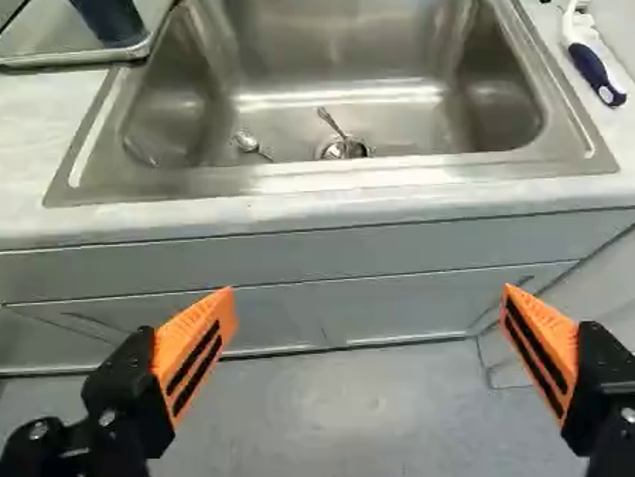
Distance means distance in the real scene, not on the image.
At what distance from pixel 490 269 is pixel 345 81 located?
484 millimetres

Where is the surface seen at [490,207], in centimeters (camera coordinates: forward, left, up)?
(34.2, -18.7, 3.3)

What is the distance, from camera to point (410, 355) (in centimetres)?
105.3

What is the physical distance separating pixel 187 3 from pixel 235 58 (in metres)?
0.12

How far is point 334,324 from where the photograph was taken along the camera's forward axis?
2.593 feet

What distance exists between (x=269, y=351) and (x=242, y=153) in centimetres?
58.0

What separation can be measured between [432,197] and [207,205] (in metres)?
0.23

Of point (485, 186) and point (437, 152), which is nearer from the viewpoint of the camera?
point (485, 186)

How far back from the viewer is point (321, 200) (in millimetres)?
356

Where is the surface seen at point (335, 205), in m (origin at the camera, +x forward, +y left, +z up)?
(0.354, -0.020, 0.034)

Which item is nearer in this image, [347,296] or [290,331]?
[347,296]

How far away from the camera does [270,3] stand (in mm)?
593

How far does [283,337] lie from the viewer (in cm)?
87.4

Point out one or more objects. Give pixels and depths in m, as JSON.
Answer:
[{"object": "tray", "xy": [34, 27], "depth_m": 0.569}, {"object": "sink", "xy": [352, 34], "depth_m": 0.628}]

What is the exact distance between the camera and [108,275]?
464 mm

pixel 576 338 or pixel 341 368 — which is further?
pixel 341 368

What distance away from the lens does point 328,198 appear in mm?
356

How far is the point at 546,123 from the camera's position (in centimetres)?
36.9
